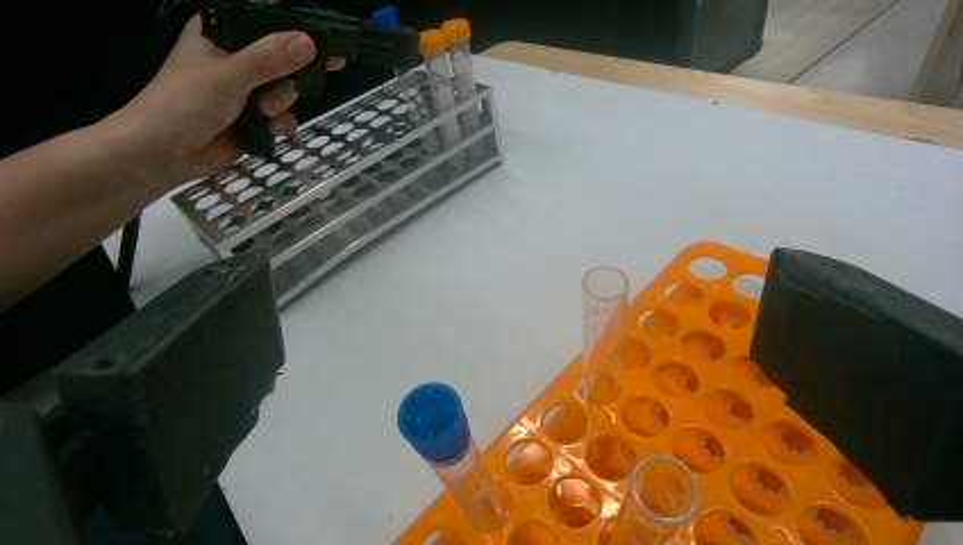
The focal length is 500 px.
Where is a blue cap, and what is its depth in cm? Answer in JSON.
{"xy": [432, 421], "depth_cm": 12.6}
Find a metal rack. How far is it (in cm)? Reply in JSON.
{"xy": [260, 198], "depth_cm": 33.8}
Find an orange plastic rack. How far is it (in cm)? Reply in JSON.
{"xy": [700, 409], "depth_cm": 19.2}
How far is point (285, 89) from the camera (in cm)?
34.7
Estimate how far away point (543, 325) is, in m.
0.303
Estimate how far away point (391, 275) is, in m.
0.366
